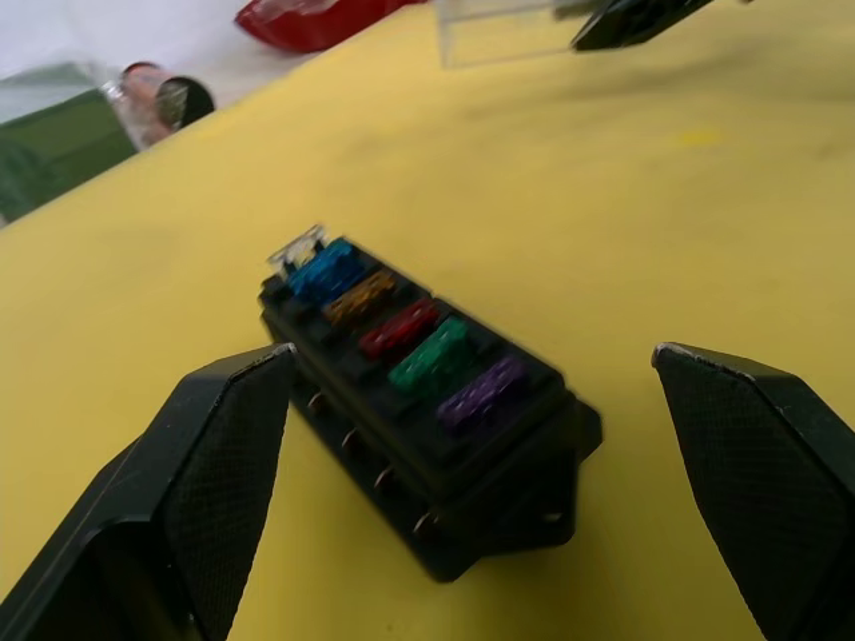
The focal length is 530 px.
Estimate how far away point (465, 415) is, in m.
0.105
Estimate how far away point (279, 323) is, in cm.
15.5
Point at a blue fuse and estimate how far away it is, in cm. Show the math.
Position in the image: (334, 270)
Endpoints: (298, 298), (356, 253)
Size in pixels = √((356 − 298)² + (298 − 253)²) = 73 px
Actual size ≈ 2.2 cm
Depth = focal length × actual size / size in pixels = 530 × 2.2 / 73 = 16.0 cm
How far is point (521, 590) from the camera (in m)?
0.104
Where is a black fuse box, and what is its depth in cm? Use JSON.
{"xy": [478, 490], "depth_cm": 10.3}
